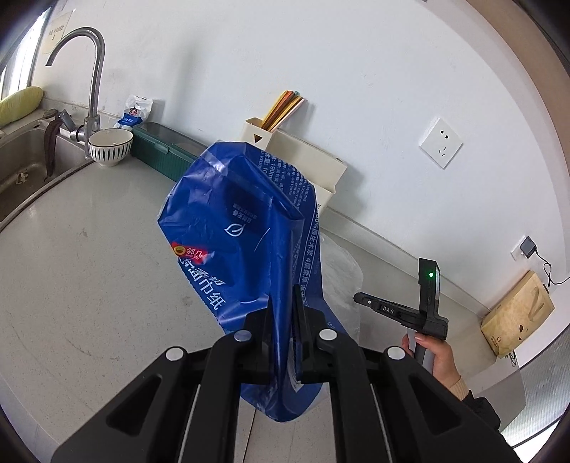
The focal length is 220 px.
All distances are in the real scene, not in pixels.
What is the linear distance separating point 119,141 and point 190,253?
454 millimetres

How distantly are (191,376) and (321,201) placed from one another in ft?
1.26

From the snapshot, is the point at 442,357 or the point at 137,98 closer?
the point at 442,357

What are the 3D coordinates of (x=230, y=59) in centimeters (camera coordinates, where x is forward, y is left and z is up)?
(34.3, 11.4, 38.1)

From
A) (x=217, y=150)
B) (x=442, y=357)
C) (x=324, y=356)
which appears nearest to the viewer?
(x=324, y=356)

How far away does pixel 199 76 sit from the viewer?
36.9 centimetres

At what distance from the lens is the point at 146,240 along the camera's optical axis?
28.7 centimetres

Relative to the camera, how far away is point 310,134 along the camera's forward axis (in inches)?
16.76

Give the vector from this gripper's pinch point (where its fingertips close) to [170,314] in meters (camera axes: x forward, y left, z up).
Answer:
(0.100, 0.138, -0.058)

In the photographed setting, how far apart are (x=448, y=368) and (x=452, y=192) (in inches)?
16.72

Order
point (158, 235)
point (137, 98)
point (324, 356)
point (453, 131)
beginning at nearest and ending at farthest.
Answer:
point (324, 356), point (158, 235), point (453, 131), point (137, 98)

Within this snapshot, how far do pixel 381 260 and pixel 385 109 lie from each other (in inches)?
15.12

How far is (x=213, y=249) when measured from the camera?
0.360 feet

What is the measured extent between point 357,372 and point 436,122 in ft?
1.68

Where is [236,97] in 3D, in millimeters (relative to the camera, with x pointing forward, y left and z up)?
(395, 104, 303)

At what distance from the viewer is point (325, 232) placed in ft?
1.72

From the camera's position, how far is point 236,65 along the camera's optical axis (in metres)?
0.35

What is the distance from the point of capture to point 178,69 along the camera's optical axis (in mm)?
358

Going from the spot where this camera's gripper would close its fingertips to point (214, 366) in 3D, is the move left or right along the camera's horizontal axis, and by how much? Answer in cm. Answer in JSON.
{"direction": "left", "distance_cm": 2.2}

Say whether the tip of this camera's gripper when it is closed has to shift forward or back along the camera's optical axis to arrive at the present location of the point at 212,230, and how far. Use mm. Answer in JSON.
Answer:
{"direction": "back", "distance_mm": 26}

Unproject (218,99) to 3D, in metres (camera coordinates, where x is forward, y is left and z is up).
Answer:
(0.401, 0.145, 0.307)

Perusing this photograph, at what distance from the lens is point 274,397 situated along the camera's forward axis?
8.1cm

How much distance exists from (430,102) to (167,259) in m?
0.58

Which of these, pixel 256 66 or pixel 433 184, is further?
pixel 433 184

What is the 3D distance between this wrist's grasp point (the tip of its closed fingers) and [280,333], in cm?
4.6

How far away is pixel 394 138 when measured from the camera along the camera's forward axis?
15.53 inches
